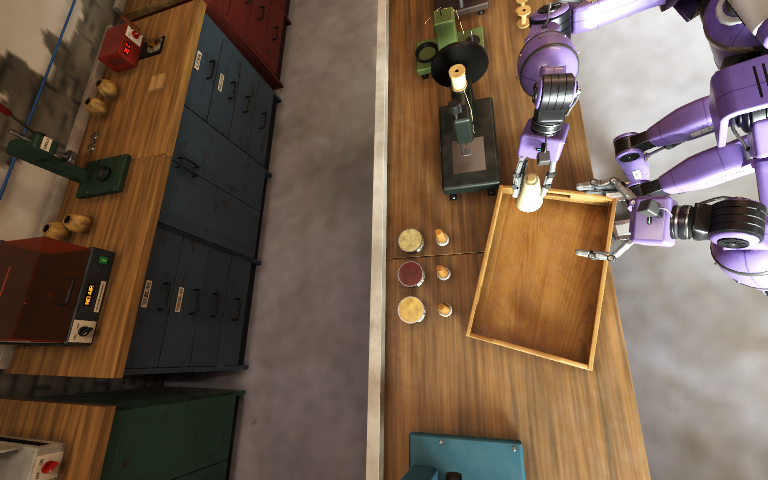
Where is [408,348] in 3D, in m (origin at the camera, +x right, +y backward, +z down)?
(0.073, -1.062, 0.324)

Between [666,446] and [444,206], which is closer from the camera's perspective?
[444,206]

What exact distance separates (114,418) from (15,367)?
0.608 metres

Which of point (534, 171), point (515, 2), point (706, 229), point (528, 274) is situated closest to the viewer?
point (706, 229)

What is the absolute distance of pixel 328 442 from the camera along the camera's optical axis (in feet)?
6.206

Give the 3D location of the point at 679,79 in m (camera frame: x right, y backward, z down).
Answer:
(1.569, -1.889, -0.852)

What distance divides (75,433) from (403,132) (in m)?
1.682

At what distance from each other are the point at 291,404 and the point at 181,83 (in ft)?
5.965

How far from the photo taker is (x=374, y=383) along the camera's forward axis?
102.3 cm

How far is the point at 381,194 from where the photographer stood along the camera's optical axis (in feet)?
3.949

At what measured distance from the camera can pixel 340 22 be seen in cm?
284.1

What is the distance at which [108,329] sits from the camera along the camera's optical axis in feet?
4.795

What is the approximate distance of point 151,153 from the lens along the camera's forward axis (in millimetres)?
1719

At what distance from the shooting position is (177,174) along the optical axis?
5.797ft

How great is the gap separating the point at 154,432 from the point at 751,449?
243.0cm

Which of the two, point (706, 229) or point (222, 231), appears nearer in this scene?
point (706, 229)

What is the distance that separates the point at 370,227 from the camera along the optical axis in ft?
7.221

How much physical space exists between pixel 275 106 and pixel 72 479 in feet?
7.962

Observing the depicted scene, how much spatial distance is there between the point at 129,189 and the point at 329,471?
5.643ft

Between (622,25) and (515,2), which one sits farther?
(622,25)

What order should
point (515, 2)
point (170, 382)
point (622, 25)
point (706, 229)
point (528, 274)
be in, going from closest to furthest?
point (706, 229) → point (528, 274) → point (515, 2) → point (622, 25) → point (170, 382)

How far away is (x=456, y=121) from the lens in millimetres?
947

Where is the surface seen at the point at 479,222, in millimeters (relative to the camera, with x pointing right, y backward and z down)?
(298, -1110, -55)
